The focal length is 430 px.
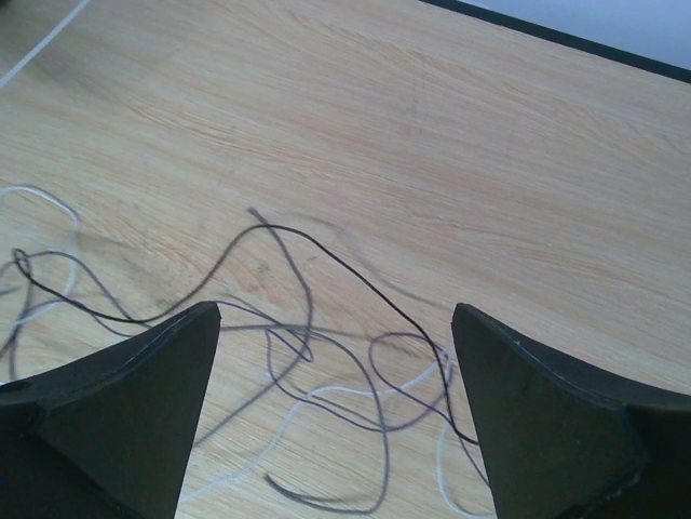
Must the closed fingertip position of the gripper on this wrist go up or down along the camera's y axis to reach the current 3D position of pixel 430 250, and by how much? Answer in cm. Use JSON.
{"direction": "up", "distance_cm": 2.9}

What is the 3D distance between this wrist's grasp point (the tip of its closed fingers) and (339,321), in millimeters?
223

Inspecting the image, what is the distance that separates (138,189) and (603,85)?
487mm

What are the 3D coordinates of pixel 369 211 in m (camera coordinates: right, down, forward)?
(0.021, -0.048, 0.400)

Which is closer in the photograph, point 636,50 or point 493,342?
point 493,342

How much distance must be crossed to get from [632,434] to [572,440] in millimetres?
17

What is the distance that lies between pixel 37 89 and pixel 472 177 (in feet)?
1.474

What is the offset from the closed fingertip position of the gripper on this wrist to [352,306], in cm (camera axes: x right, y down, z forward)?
(1.0, 2.1, 22.5)

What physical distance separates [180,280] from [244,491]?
18.3 centimetres

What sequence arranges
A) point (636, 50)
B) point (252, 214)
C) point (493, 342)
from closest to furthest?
point (493, 342)
point (252, 214)
point (636, 50)

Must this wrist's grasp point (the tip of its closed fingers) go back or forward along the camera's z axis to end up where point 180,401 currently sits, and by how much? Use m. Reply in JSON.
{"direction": "back", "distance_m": 0.033}

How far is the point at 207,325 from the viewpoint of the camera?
0.137 m

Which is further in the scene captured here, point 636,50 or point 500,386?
point 636,50

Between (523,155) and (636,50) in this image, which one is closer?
(523,155)

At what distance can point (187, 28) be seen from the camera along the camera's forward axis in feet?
1.493

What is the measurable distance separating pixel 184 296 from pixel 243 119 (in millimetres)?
185

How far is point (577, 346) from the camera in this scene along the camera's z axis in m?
0.368

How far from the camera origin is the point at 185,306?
0.370 meters

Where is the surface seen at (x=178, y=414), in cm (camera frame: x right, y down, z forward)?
(-4.6, 4.1, 11.4)

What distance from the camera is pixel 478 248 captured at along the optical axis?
392 mm

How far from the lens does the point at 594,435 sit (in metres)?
0.065

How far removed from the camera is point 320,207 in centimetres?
40.0

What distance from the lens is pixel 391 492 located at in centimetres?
33.2

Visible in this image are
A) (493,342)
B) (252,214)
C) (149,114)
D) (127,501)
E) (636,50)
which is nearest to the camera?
(127,501)

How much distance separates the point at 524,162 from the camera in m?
0.418

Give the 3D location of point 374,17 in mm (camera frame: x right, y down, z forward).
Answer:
(29, -269, 464)

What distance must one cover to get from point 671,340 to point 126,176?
522 millimetres
